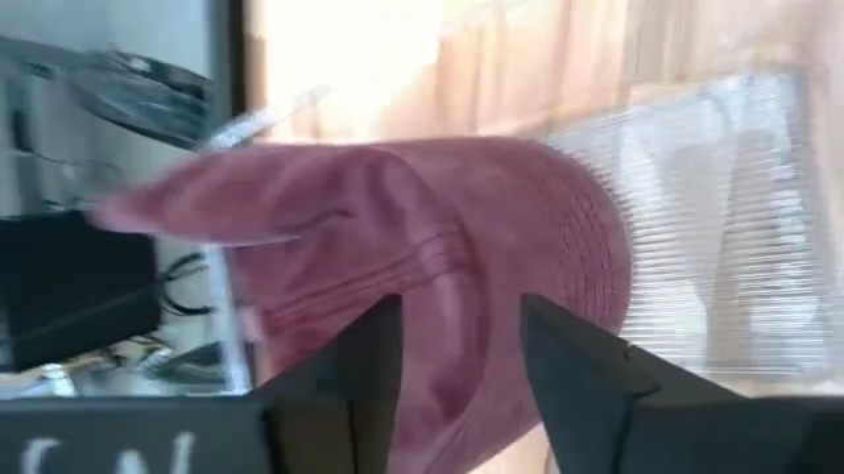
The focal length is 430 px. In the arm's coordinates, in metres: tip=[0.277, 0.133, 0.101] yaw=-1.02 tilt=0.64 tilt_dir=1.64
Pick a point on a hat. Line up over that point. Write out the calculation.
Hat: at (435, 250)
Spot straight below the gripper: (464, 315)
Error right in the picture ≈ -0.008 m
Error up in the picture ≈ 0.016 m
Picture right, in the arm's axes = (cos(yaw), sin(yaw)) = (cos(-1.02), sin(-1.02)) = (0.523, -0.852)
Picture up, in the arm's axes = (-sin(yaw), cos(yaw)) = (0.852, 0.523)
Move = error right × picture right + error up × picture up = -0.008 × (0.523, -0.852) + 0.016 × (0.852, 0.523) = (0.009, 0.015) m
Goal = tip + move = (0.277, 0.133) + (0.009, 0.015) = (0.286, 0.148) m
Distance to move = √(0.009² + 0.015²) = 0.017 m
Lined up already (within 0.02 m)? 0.017 < 0.02, so yes
